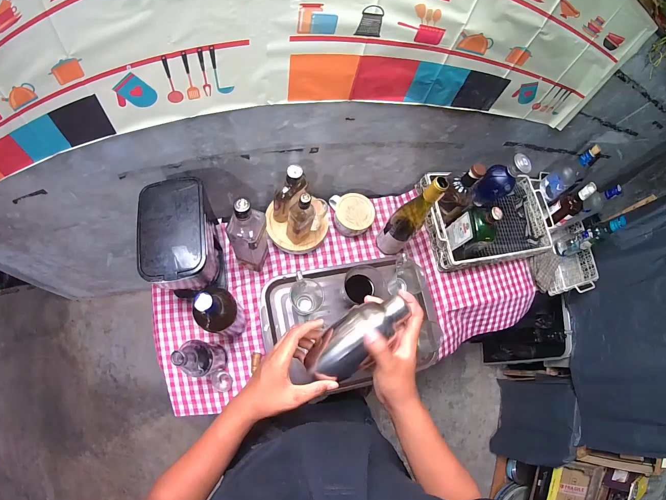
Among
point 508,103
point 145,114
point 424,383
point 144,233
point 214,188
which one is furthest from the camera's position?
point 424,383

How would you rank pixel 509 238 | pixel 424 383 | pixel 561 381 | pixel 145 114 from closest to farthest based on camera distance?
pixel 145 114, pixel 509 238, pixel 561 381, pixel 424 383

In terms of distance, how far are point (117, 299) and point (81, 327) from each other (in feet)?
0.945

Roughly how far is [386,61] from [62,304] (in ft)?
6.069

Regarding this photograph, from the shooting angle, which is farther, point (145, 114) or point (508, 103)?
point (508, 103)

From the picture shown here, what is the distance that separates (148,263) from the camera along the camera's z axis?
1.601 feet

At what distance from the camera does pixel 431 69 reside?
461 millimetres

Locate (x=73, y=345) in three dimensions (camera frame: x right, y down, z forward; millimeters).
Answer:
(-1403, 492, 1207)

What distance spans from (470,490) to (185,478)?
39.9cm

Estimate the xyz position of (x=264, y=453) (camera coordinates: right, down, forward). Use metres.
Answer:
(-0.090, 0.268, 0.346)

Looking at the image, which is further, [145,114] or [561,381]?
[561,381]

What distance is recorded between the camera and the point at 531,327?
1.053 m

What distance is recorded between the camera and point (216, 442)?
33.1 cm

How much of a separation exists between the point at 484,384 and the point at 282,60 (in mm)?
1711

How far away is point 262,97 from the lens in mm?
477

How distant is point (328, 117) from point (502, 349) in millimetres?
1232

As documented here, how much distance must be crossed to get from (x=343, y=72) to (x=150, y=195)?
417mm

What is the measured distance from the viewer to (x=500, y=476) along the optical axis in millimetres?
1249

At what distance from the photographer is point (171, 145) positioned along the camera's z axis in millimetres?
520

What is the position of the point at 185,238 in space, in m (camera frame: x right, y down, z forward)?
(-0.261, -0.022, 0.515)

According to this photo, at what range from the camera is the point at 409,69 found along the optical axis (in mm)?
460

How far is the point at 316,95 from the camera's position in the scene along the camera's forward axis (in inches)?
19.46

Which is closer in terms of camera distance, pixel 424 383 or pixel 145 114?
pixel 145 114
